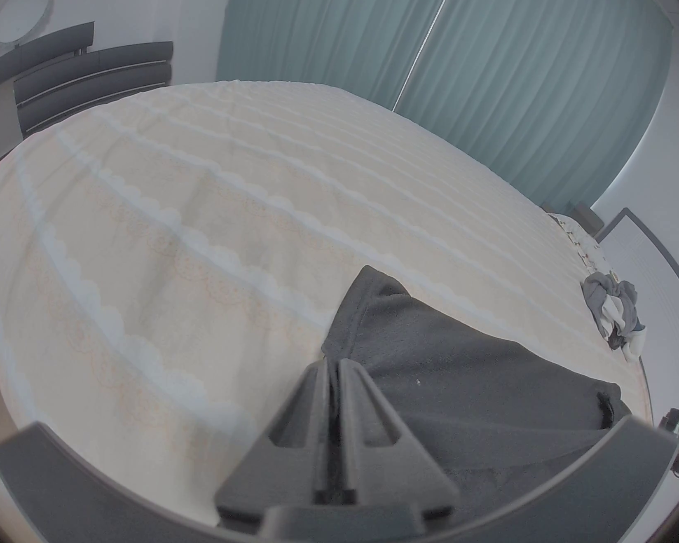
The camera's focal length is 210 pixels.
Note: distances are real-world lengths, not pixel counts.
The distance from the spot at pixel 317,231 to the spot at pixel 201,250 is 9.3 cm.
From the spot at pixel 282,66 to the spot at pixel 266,119 it is 157.6 cm.
Between the spot at pixel 338,305 and the spot at pixel 492,232, the distance is 34.8 cm.
The spot at pixel 201,250 appears at a camera distance of 12.7 cm.
